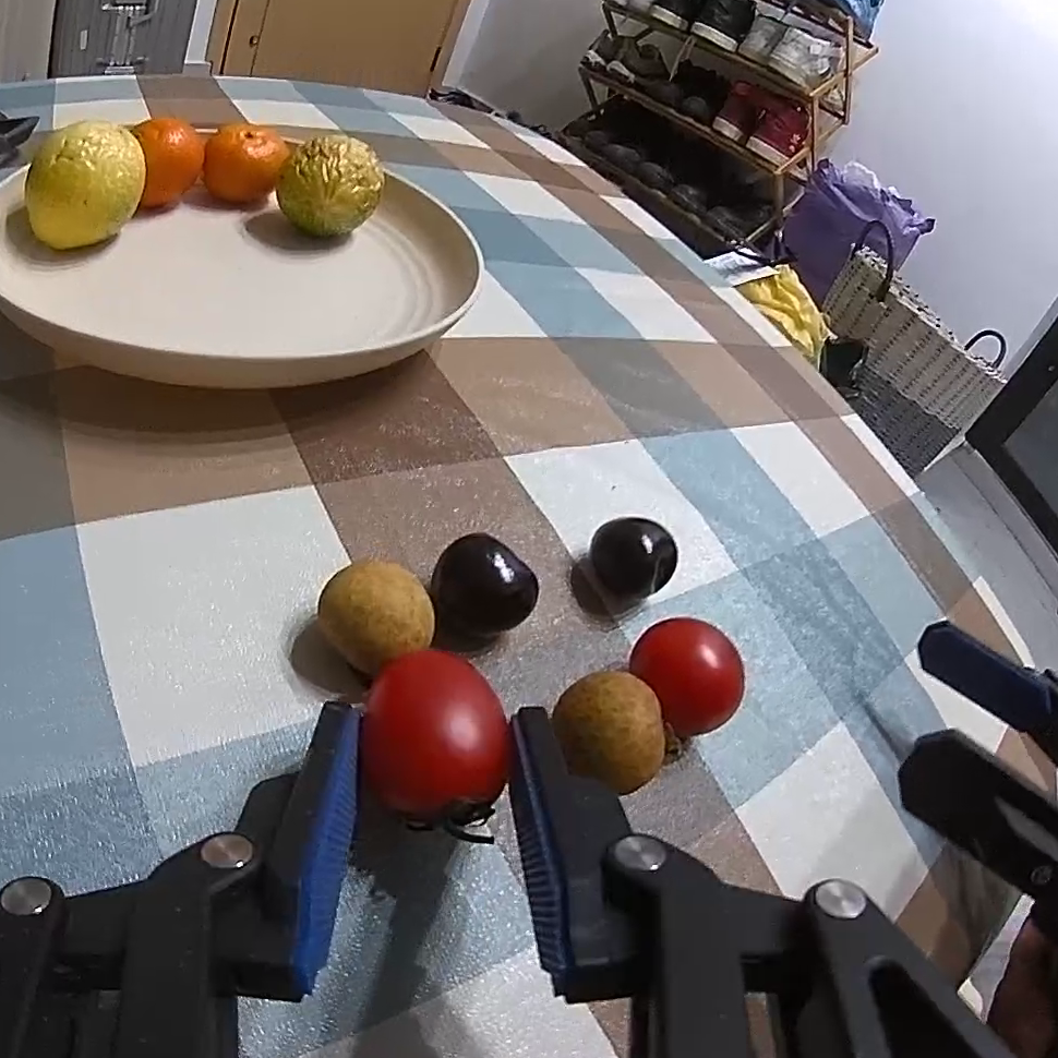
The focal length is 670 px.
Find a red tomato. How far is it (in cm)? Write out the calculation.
Location: (436, 720)
Edges: (361, 734), (507, 734)
Span in the image = 507 − 361 = 146 px
Actual span ≈ 2.7 cm
Distance from the camera = focal length × actual span / span in the image = 670 × 2.7 / 146 = 12.4 cm
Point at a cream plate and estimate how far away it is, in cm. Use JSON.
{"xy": [206, 291], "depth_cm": 22.0}
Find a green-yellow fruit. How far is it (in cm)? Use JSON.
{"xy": [84, 178], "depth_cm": 18.7}
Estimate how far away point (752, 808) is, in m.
0.157
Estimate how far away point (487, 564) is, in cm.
15.6
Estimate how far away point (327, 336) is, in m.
0.222
